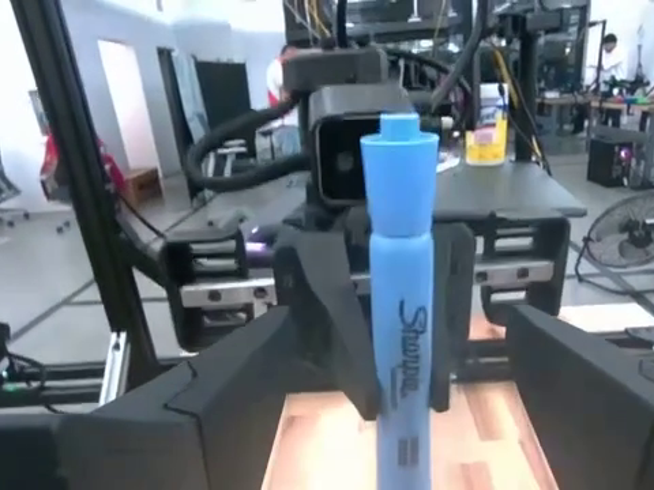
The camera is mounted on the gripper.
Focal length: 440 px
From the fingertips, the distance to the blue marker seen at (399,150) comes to 1.6 in.
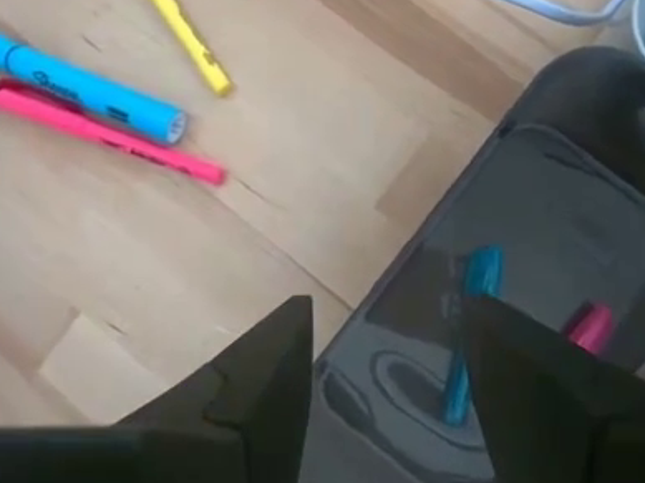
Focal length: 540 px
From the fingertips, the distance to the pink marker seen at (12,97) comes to 10.1 in.
